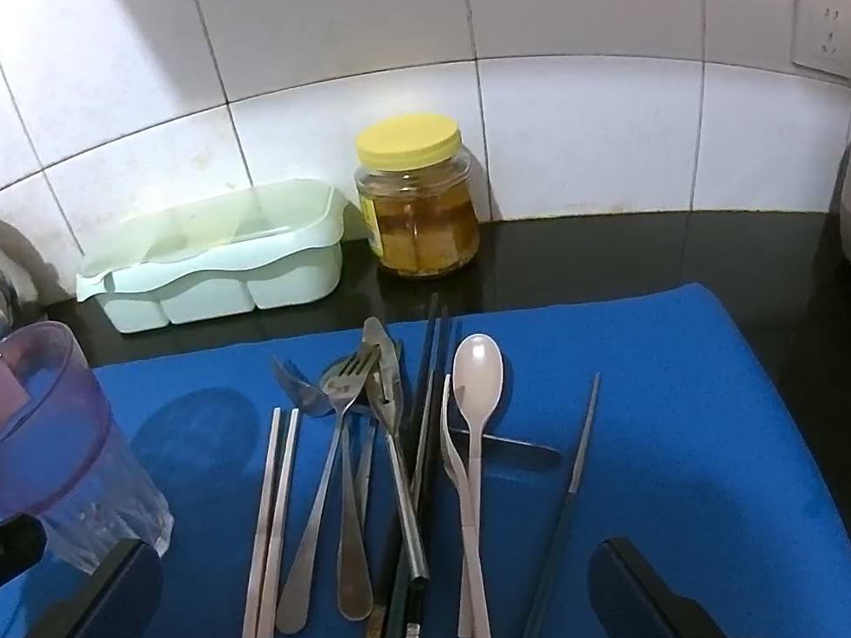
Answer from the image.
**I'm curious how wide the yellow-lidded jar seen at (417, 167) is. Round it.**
8 cm

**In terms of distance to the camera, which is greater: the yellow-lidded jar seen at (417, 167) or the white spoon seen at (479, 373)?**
the yellow-lidded jar

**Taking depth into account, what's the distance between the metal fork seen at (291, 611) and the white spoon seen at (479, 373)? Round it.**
16 cm

